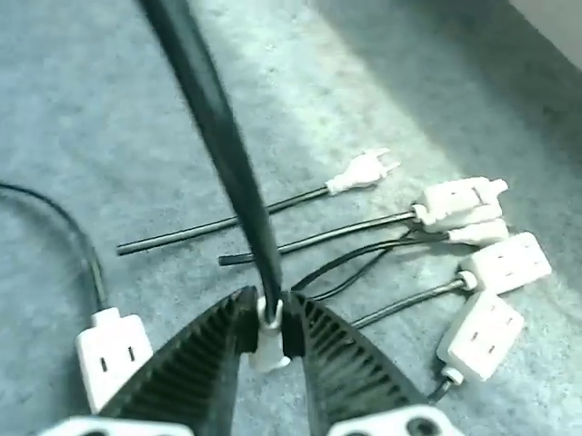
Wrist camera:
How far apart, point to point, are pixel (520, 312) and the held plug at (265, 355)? Roughly 211 millimeters.
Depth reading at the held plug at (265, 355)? Roughly 129 millimeters.
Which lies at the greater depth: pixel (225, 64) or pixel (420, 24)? Pixel (420, 24).
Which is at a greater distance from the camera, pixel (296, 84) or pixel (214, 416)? Pixel (296, 84).
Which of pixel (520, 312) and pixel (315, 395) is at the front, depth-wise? Pixel (315, 395).
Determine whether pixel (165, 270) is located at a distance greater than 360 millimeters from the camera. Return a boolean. False
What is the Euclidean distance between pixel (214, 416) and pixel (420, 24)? Roughly 348 millimeters.
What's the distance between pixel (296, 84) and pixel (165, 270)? Roughly 155 millimeters.
